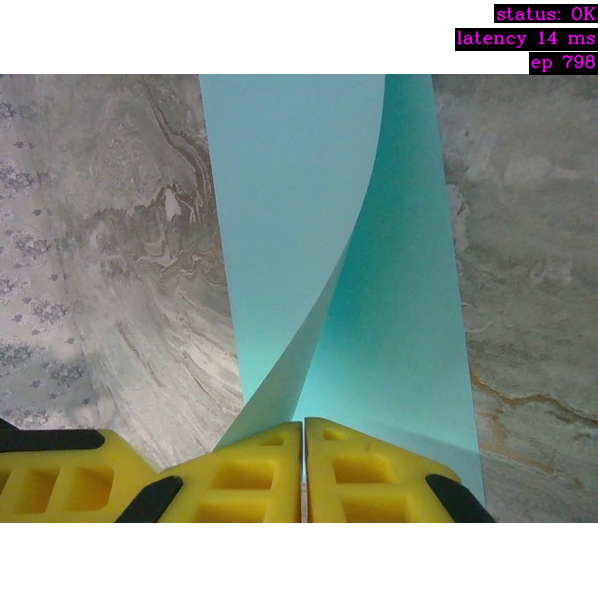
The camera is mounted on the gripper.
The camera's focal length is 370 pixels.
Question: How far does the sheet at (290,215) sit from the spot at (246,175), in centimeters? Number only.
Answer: 3.1

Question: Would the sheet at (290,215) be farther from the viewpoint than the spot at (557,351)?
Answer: Yes

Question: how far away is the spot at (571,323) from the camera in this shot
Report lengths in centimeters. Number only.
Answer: 7.3

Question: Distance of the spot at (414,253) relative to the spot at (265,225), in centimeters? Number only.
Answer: 6.7

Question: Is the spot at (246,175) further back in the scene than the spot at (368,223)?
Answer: Yes

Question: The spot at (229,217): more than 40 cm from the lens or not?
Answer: No

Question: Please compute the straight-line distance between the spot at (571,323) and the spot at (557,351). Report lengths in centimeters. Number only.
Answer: 0.7

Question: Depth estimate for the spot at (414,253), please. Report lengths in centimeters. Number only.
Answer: 9.5

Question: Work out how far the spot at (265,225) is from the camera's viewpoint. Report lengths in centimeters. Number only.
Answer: 14.3

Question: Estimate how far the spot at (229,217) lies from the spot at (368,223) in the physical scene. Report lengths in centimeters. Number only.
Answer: 8.0

